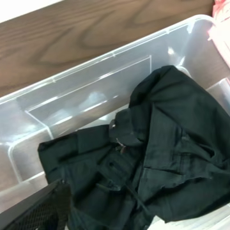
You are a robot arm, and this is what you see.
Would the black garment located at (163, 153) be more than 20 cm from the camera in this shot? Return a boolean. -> True
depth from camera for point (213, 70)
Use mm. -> 307 mm.
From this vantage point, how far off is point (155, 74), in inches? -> 14.2 in.
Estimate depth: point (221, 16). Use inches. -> 14.9 in.
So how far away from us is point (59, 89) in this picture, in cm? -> 28.9 cm.
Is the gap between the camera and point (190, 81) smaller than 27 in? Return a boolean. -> True
